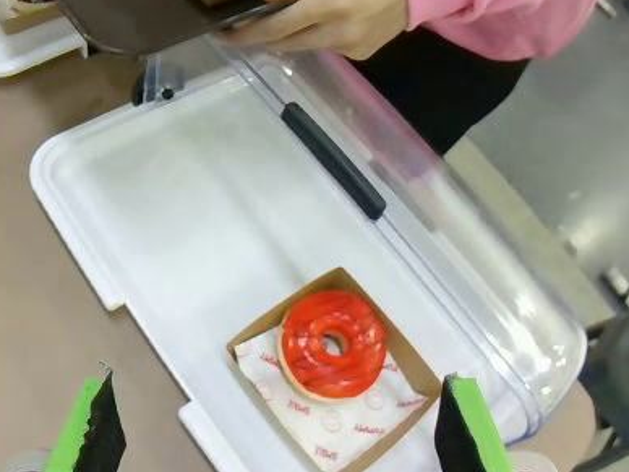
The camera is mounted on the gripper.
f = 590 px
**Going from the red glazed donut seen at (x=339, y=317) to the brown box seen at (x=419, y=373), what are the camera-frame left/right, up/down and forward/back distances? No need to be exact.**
right by 7 centimeters, down by 5 centimeters and forward by 1 centimeter

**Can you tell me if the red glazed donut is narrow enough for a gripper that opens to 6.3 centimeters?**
no

